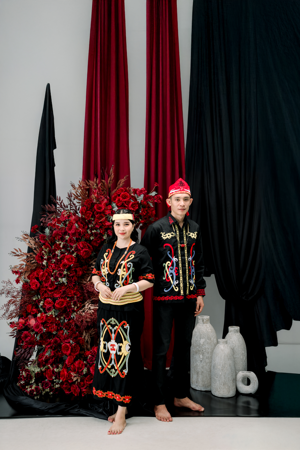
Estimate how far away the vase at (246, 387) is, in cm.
520.0
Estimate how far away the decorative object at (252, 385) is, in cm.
520.0
